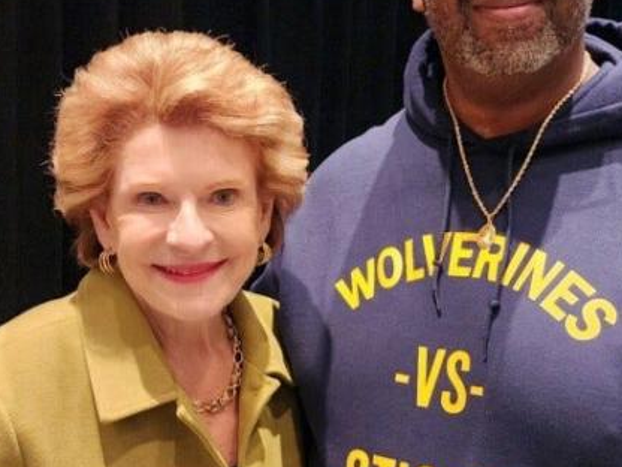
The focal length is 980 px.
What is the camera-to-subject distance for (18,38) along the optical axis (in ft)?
10.00

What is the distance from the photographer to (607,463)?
3.29ft

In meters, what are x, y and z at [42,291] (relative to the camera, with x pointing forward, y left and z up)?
(3.17, 0.85, -0.18)

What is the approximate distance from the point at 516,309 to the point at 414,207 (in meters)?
0.19

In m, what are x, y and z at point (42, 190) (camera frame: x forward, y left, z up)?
(3.15, 0.85, 0.13)

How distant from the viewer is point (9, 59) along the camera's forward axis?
2.99 metres

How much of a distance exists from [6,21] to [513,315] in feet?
7.66

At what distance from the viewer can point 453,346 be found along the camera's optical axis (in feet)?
3.57

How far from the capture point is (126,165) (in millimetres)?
1067

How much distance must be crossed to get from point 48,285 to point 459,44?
7.48 feet

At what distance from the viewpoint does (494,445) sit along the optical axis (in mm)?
1044

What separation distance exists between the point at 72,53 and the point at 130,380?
7.66 ft

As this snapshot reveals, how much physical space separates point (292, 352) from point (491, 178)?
325 millimetres

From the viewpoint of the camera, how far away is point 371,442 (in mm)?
1115

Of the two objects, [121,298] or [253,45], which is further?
[253,45]

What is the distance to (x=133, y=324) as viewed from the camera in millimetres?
1100

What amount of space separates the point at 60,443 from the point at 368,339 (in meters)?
0.36

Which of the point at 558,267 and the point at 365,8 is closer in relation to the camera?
the point at 558,267

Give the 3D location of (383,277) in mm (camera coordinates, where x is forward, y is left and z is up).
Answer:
(1170, -87, -53)

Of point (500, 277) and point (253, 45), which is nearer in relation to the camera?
point (500, 277)

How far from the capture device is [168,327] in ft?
3.81
